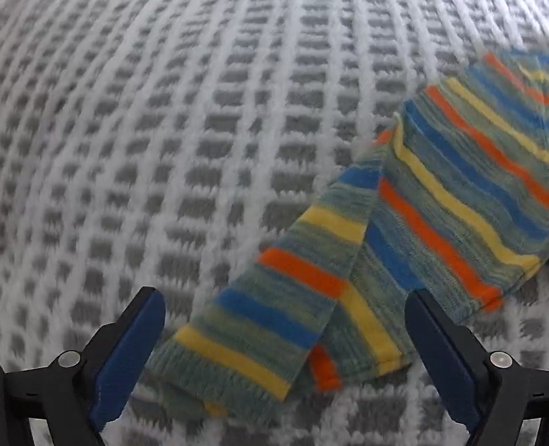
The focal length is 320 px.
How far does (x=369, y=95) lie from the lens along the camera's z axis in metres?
0.18

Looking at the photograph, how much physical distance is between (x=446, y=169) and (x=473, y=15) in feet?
0.59

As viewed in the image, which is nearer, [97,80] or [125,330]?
[125,330]

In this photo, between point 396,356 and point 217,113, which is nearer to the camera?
point 396,356

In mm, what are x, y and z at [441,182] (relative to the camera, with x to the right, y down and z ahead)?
(93, -22, 161)

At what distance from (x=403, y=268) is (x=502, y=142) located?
0.11 meters

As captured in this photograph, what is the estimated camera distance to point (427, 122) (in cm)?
17.4

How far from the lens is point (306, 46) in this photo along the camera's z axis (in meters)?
0.20

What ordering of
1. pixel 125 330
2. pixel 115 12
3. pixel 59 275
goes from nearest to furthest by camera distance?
pixel 125 330, pixel 59 275, pixel 115 12

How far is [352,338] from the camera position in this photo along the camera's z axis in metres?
0.14

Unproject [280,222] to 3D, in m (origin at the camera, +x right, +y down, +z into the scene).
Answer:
(0.003, 0.000, 0.173)

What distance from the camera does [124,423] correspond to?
0.464 feet

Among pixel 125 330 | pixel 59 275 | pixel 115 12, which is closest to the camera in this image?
pixel 125 330

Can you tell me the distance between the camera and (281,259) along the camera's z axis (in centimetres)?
15.0

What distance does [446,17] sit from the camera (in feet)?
0.66

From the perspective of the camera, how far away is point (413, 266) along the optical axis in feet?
0.49

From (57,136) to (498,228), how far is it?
1.021 ft

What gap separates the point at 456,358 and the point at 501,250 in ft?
0.33

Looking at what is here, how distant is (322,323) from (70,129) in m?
0.23

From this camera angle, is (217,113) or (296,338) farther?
(217,113)

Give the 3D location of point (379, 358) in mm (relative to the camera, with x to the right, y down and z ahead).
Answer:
(47, 63, 133)

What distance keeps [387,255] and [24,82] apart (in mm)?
356

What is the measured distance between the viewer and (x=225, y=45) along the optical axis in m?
0.21
